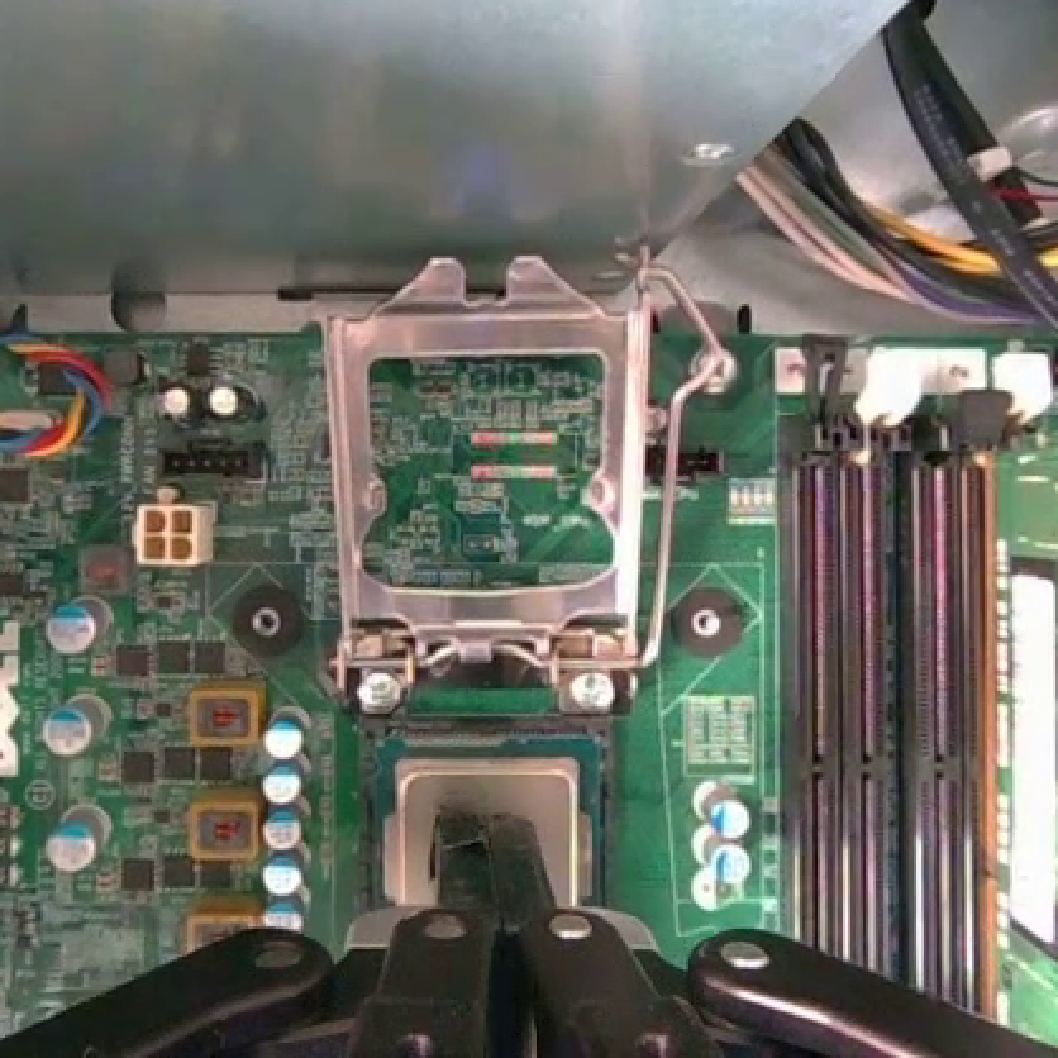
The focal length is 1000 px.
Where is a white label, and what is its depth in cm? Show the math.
Position in the image: (1033, 603)
Endpoints: (1035, 575), (1035, 935)
Size in the image = 935 − 575 = 360 px
Real size ≈ 5.5 cm
Distance = focal length × real size ÷ size in the image = 1000 × 5.5 ÷ 360 = 15.3 cm
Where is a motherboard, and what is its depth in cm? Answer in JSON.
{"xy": [89, 730], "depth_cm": 16.4}
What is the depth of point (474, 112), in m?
0.097
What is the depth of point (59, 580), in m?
0.173
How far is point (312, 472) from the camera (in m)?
0.174
